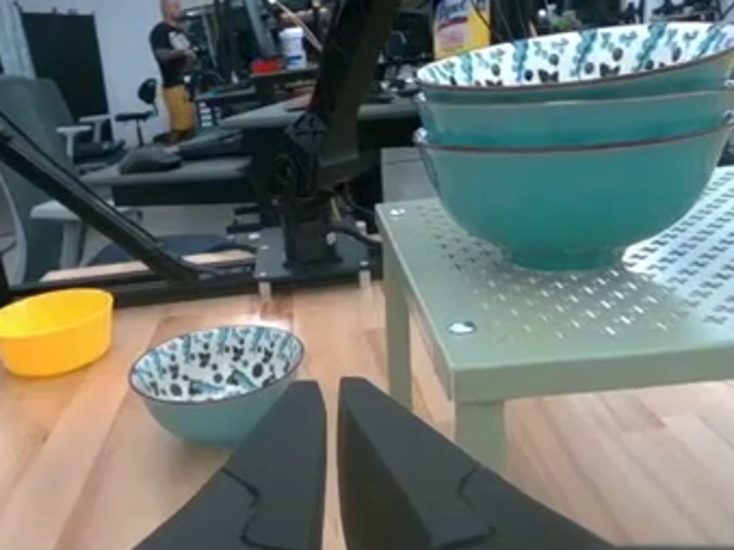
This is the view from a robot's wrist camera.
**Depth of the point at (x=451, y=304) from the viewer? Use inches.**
10.6

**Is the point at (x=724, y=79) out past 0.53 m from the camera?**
No

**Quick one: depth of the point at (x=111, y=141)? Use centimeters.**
493.6

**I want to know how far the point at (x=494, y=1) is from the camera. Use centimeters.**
137.9

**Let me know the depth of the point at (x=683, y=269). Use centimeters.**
28.8

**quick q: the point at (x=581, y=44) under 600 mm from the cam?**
Yes

